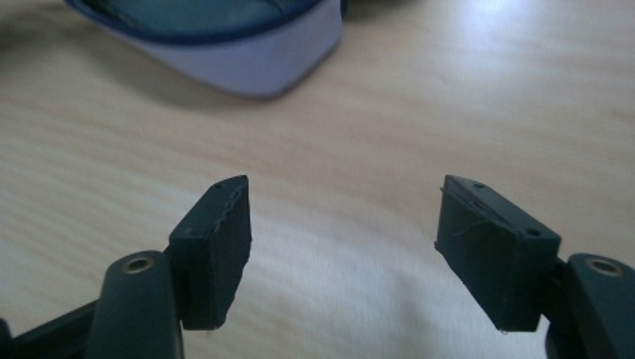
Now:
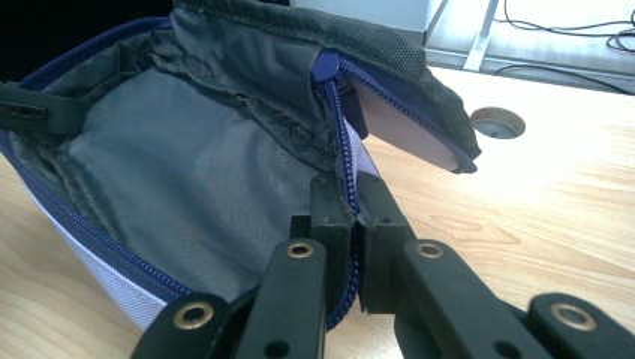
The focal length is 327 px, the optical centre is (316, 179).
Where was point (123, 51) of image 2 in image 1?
out of view
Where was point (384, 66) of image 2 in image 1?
out of view
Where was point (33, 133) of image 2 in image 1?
out of view
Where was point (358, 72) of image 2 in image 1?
out of view
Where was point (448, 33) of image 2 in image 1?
out of view
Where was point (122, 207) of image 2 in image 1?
out of view
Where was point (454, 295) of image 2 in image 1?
on the gripper
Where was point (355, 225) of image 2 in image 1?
on the gripper
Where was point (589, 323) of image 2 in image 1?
on the gripper
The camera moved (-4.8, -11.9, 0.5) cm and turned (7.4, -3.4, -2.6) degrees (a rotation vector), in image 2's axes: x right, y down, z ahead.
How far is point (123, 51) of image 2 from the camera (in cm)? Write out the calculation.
Match in image 1: out of view, so can't triangulate
Estimated depth ≈ 21.2 cm
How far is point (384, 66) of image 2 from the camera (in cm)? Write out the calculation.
Match in image 1: out of view, so can't triangulate
Estimated depth ≈ 11.5 cm
